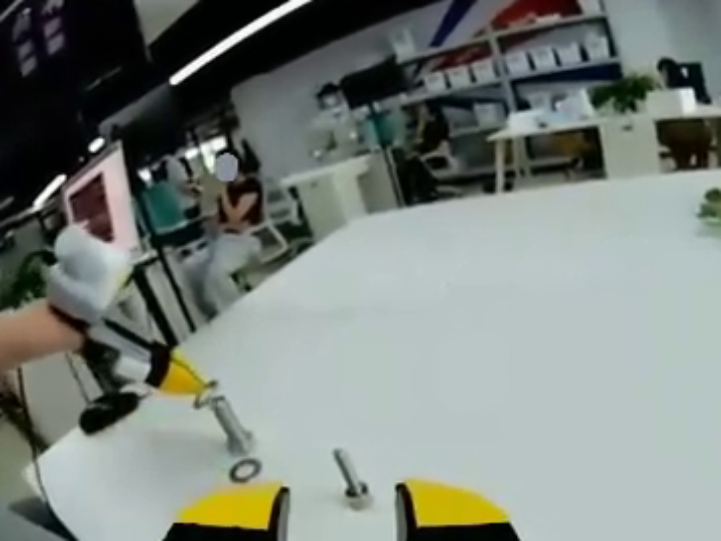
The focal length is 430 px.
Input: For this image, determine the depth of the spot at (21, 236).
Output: Approximately 368 cm
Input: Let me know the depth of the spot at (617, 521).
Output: Approximately 21 cm
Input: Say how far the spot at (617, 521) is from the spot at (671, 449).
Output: Approximately 8 cm
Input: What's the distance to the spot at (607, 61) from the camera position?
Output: Approximately 411 cm
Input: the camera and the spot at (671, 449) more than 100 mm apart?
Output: Yep
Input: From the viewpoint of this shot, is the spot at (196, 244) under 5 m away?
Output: Yep
